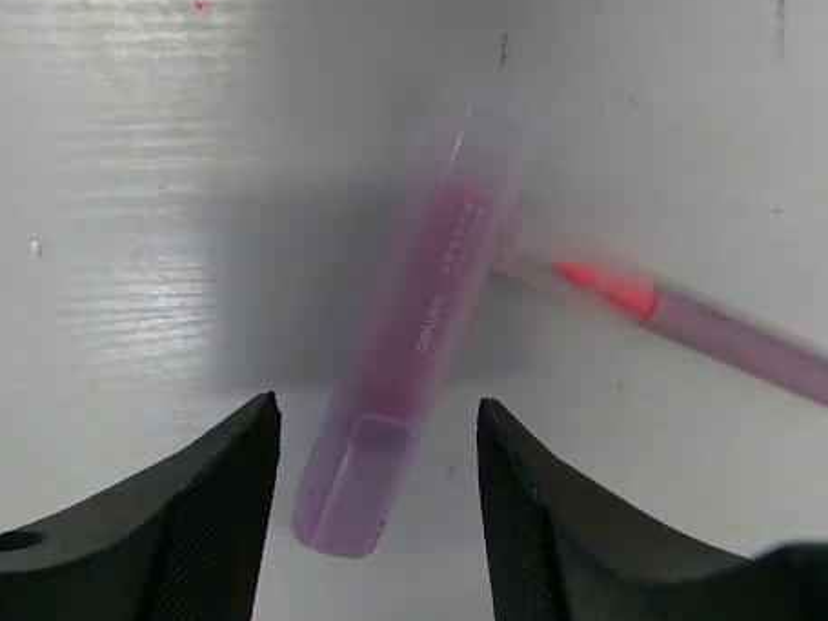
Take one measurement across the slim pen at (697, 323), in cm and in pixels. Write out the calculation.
True size ~ 1.3 cm
Endpoints: (688, 347), (707, 300)
Size in the image = sqrt((707 - 688)**2 + (347 - 300)**2) = 51 px
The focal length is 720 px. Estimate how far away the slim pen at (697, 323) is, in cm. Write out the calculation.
Distance from the camera = focal length * true size / size in the image = 720 * 1.3 / 51 = 18.4 cm
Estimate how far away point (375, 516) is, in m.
0.185
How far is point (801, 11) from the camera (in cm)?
15.6
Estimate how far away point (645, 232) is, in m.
0.171
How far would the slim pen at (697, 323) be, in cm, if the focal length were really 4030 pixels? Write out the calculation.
Distance from the camera = focal length * true size / size in the image = 4030 * 1.3 / 51 = 102.7 cm
